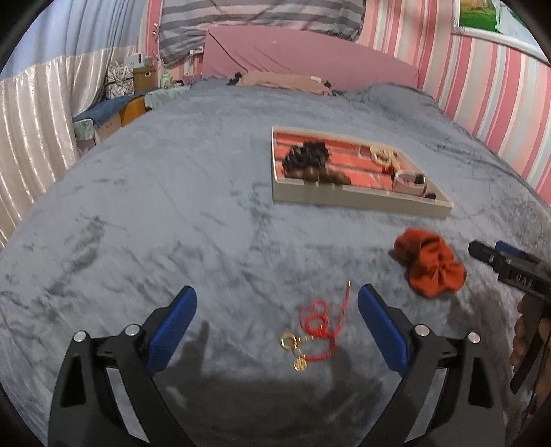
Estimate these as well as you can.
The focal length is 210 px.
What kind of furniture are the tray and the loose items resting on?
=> They are resting on a bed with a grey cover.
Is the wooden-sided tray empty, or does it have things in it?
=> It has things in it
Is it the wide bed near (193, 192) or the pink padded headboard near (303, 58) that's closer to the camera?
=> the wide bed
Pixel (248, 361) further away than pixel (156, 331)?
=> yes
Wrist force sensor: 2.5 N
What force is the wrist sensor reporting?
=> 2.5 N
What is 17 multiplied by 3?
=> 51
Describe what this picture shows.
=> A gripper with dark blue-tipped fingers is over a grey-covered bed, near a thin red cord with gold-coloured pieces, a crumpled orange-red item and a tray of small objects.
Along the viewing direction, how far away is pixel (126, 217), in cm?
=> around 22.1 cm
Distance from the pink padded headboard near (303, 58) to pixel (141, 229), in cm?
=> around 184.7 cm
